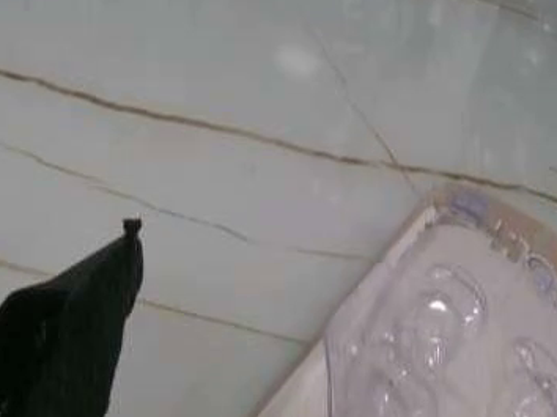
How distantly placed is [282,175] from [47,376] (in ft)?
0.627

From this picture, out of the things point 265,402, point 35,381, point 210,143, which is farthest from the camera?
point 210,143

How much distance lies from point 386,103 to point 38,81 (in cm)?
20.1

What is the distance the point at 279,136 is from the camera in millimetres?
283

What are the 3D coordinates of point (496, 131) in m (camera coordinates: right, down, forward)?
(0.145, -0.039, 0.337)

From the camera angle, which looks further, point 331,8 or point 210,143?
point 331,8

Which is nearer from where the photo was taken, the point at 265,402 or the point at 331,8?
the point at 265,402

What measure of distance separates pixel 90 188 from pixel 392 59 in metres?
0.229

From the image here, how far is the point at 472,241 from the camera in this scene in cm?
25.5

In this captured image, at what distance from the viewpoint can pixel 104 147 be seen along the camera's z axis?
248mm

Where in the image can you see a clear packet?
(452, 411)

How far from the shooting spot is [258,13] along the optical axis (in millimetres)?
370

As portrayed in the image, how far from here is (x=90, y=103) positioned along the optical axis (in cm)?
26.7

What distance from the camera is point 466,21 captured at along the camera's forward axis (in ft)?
1.476

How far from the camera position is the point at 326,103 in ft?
1.028

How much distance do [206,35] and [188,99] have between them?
0.063 m

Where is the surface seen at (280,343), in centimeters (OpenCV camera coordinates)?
(0.1, 3.9, 19.8)

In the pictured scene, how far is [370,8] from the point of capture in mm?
419
